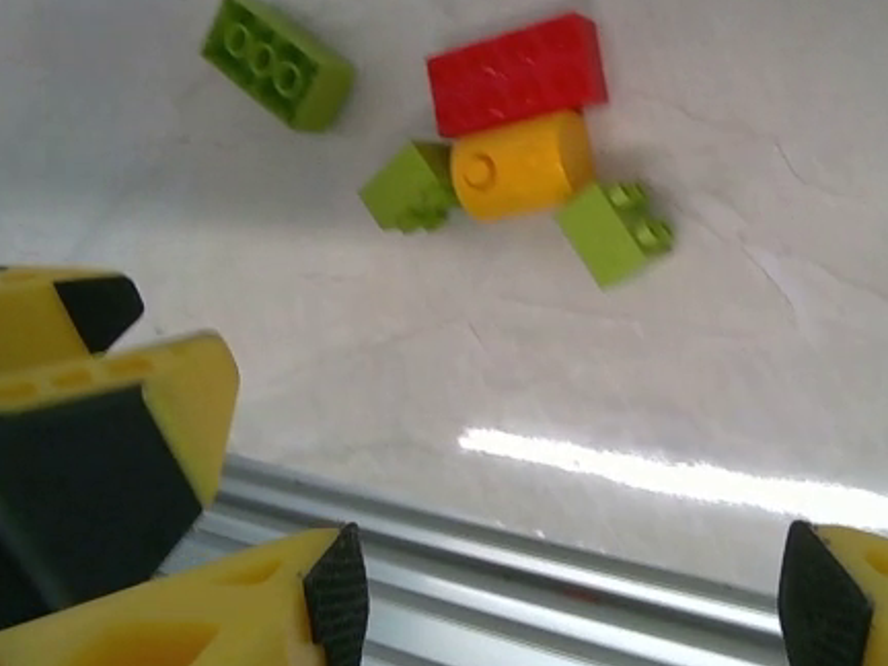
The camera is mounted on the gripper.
- In the camera's view, shifting the gripper which way, left or right, would widen the sideways gap to the green brick at pixel [260, 46]?
= right
- From the wrist camera's view, which side of the green brick at pixel [260, 46] faces away from the gripper: left or right?
= left
